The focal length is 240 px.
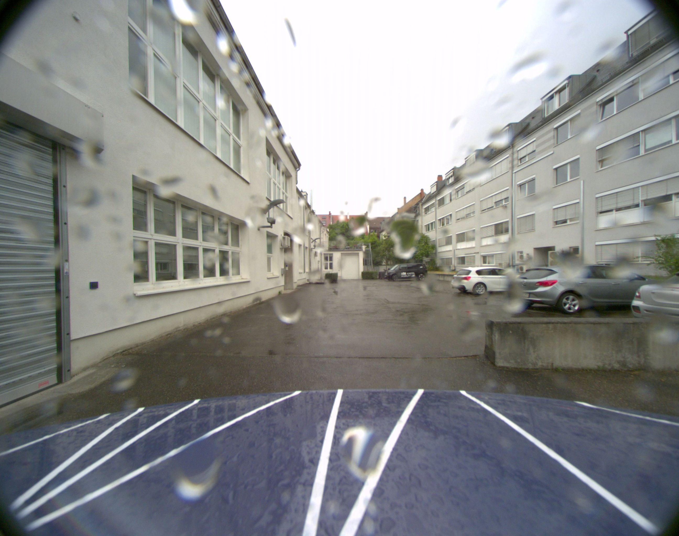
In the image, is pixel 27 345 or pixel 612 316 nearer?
pixel 27 345

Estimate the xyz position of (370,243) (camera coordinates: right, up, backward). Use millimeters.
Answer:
(5359, 4904, -42978)

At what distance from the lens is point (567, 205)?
17.3m

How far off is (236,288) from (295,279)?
26.0 ft

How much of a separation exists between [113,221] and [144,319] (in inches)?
72.3

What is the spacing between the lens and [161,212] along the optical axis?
5667 millimetres

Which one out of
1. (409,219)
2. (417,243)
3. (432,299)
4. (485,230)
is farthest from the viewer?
(409,219)

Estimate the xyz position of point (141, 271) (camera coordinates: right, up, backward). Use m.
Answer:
(-4.03, -0.01, -4.82)

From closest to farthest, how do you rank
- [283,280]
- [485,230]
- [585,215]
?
[283,280] < [585,215] < [485,230]

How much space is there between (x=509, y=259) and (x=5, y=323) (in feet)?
93.5

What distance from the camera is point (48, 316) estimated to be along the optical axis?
3.08 m

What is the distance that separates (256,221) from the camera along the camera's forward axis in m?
9.63

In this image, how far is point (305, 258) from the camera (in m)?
22.1

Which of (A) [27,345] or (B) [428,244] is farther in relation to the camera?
(B) [428,244]

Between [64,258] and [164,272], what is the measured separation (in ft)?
23.1

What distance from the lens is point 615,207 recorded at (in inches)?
568

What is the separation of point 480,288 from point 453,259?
22.6 metres

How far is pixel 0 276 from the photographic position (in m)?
2.64

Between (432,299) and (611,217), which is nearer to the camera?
(432,299)

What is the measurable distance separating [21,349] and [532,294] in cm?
1101

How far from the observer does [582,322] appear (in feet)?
22.7

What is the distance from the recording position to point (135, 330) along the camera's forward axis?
4302 mm

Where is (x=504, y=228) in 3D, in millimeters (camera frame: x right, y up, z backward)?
(16212, 4135, -23543)
